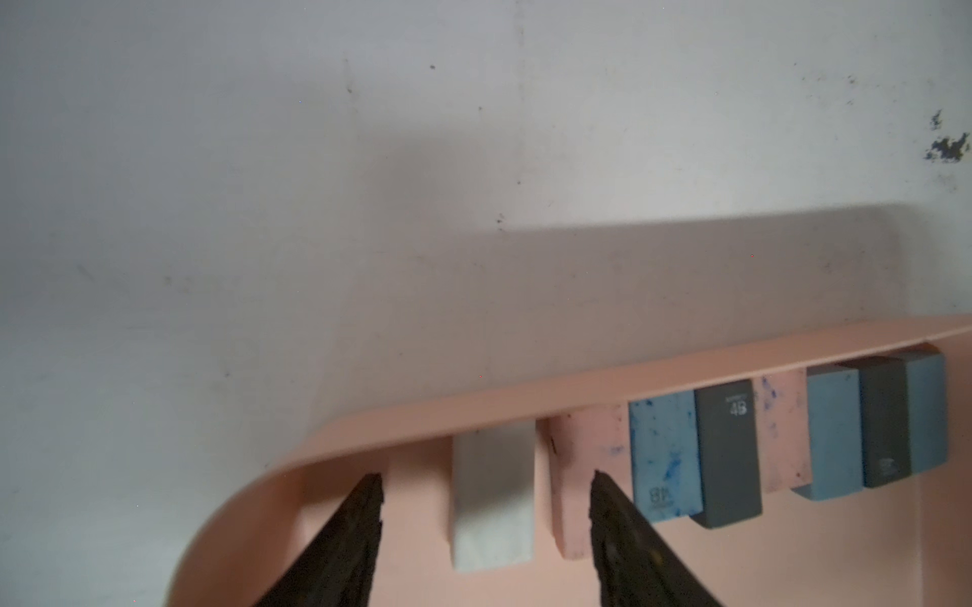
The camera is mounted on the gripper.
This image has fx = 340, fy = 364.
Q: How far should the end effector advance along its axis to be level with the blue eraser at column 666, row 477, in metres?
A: about 0.013 metres
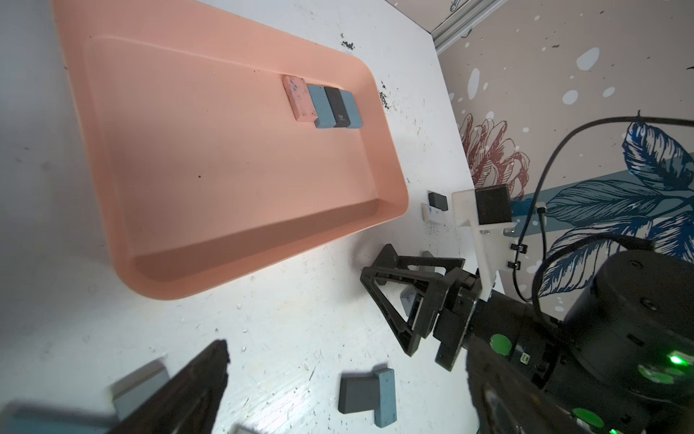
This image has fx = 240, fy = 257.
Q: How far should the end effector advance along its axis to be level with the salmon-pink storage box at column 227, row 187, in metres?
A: about 0.125 metres
